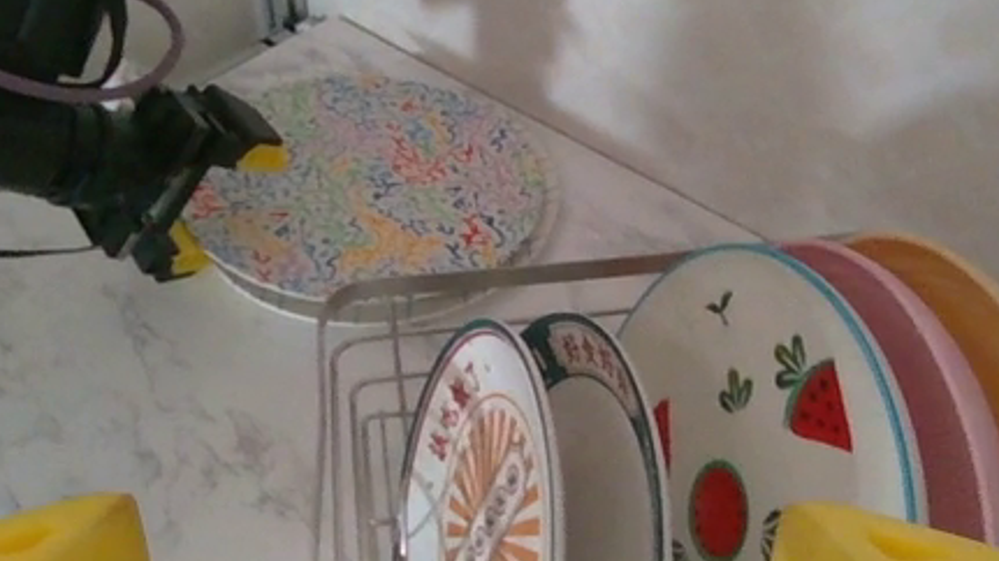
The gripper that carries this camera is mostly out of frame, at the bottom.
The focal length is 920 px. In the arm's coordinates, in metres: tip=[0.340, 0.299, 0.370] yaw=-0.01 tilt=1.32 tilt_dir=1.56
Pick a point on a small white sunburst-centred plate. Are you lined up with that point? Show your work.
Small white sunburst-centred plate: pixel (478, 520)
Where the gripper would land, going straight down: below the picture
Error right in the picture ≈ 0.007 m
Error up in the picture ≈ 0.156 m
Picture right, in the arm's axes = (cos(yaw), sin(yaw)) = (cos(-0.01), sin(-0.01)) = (1.000, -0.010)
Picture up, in the arm's axes = (-sin(yaw), cos(yaw)) = (0.010, 1.000)
Move = error right × picture right + error up × picture up = 0.007 × (1.000, -0.010) + 0.156 × (0.010, 1.000) = (0.009, 0.156) m
New position = tip + move = (0.340, 0.299) + (0.009, 0.156) = (0.349, 0.455) m
Length of the move = √(0.009² + 0.156²) = 0.156 m
Lined up (within 0.02 m)? 0.156 ≥ 0.02, so no
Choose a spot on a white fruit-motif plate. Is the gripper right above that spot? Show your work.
White fruit-motif plate: pixel (756, 418)
Where the gripper would land, going straight down: below the picture
Error right in the picture ≈ 0.116 m
Error up in the picture ≈ 0.173 m
Picture right, in the arm's axes = (cos(yaw), sin(yaw)) = (cos(-0.01), sin(-0.01)) = (1.000, -0.010)
Picture up, in the arm's axes = (-sin(yaw), cos(yaw)) = (0.010, 1.000)
Move = error right × picture right + error up × picture up = 0.116 × (1.000, -0.010) + 0.173 × (0.010, 1.000) = (0.118, 0.172) m
New position = tip + move = (0.340, 0.299) + (0.118, 0.172) = (0.458, 0.471) m
Length of the move = √(0.118² + 0.172²) = 0.209 m
Lined up (within 0.02 m)? 0.209 ≥ 0.02, so no
